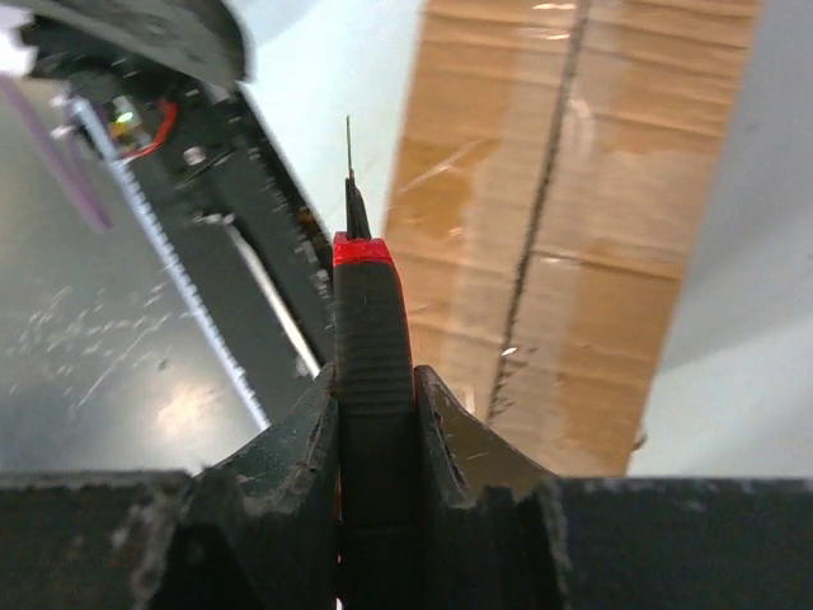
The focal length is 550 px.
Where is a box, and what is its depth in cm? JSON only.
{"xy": [573, 94], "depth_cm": 22.6}
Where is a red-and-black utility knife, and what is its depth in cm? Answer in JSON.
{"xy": [375, 375], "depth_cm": 11.4}
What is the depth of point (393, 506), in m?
0.10
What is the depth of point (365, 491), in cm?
10.6
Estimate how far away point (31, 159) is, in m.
0.53
